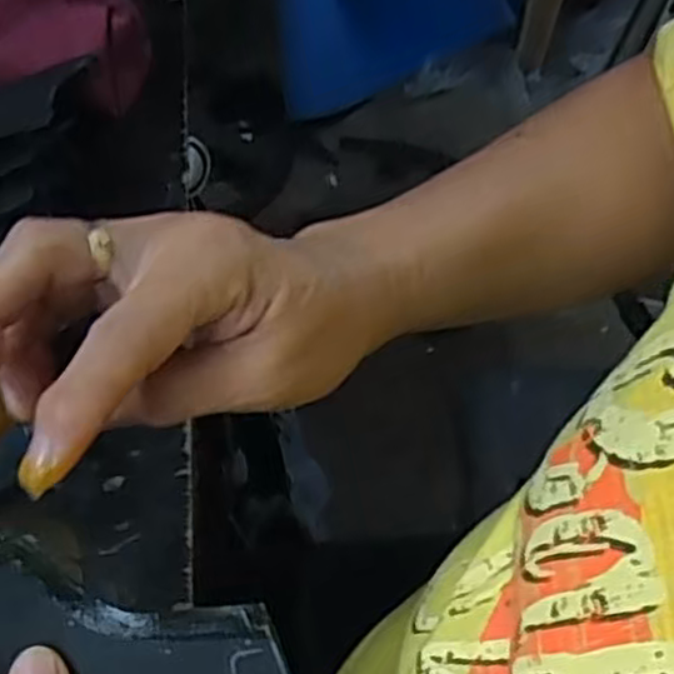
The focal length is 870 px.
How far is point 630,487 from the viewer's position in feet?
0.750

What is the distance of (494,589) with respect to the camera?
0.280 meters

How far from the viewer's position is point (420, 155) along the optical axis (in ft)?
5.727

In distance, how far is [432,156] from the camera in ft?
5.749

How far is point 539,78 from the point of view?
5.856 feet

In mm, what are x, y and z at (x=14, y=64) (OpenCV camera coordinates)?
(-190, -157, 513)

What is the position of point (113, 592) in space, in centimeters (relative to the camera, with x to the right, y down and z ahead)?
(-9.3, 10.6, 34.2)

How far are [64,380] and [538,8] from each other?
1613 mm

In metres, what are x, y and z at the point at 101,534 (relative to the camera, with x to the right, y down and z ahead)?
(-0.101, 0.085, 0.357)

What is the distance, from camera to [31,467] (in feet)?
0.749

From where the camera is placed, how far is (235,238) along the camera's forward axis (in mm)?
271

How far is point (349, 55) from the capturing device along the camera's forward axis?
1970 millimetres

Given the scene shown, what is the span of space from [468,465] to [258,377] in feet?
1.497

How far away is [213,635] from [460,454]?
483 millimetres

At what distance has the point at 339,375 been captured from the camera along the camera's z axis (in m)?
0.298

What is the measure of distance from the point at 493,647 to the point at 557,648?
0.050 metres
